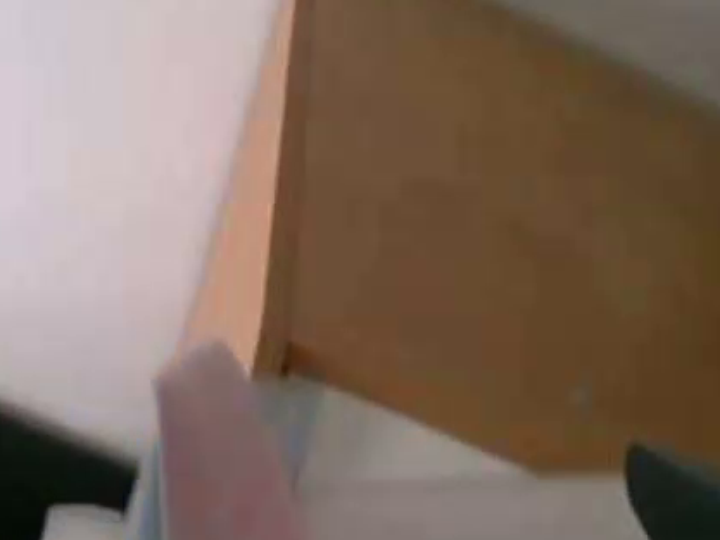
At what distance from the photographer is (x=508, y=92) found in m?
0.541

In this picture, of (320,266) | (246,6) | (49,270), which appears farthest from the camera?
(49,270)

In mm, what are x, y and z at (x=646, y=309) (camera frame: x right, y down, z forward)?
(148, 18, 465)

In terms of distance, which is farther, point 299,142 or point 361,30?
point 361,30

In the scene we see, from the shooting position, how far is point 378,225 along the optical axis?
1.343 ft

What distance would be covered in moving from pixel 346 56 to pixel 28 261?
38.6 centimetres

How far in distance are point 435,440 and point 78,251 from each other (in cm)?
45.9

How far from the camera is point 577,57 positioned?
2.016 ft

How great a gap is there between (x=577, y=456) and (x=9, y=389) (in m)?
0.621

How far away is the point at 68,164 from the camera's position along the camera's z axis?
0.678m

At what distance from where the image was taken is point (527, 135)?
1.703ft

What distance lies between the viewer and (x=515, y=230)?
0.456m

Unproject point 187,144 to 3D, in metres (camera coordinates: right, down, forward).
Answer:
(-0.140, -0.075, 0.669)

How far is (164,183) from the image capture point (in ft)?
2.253

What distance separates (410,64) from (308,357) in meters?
0.211

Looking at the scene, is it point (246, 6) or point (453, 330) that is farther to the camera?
point (246, 6)

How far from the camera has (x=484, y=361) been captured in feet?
1.263

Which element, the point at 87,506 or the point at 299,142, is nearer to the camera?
the point at 299,142

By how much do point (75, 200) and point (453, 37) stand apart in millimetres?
339

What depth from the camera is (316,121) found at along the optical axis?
1.439ft

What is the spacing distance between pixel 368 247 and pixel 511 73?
203 mm

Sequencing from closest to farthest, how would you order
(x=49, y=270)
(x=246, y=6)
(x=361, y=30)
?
(x=361, y=30) → (x=246, y=6) → (x=49, y=270)

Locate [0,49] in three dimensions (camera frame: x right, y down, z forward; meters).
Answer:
(-0.280, -0.130, 0.630)
